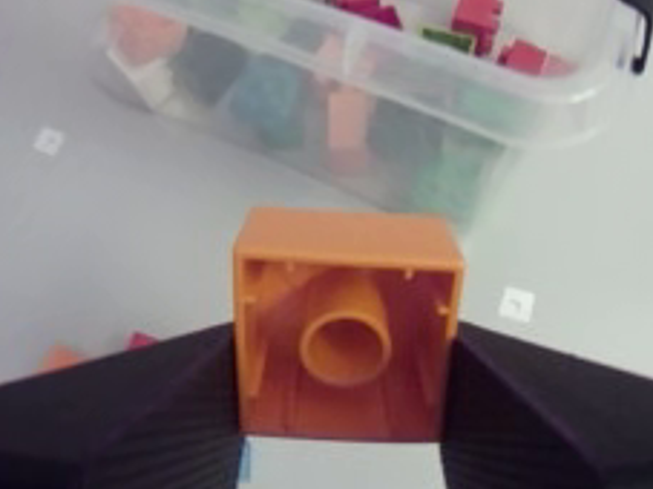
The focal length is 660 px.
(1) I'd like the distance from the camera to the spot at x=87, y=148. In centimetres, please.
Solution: 36 centimetres
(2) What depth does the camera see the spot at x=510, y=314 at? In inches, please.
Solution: 12 inches
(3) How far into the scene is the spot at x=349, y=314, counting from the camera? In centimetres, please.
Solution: 9 centimetres
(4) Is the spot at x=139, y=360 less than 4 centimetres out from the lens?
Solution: Nope
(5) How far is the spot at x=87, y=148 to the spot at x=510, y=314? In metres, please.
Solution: 0.25 metres
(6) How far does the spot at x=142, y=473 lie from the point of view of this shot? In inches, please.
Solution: 2 inches
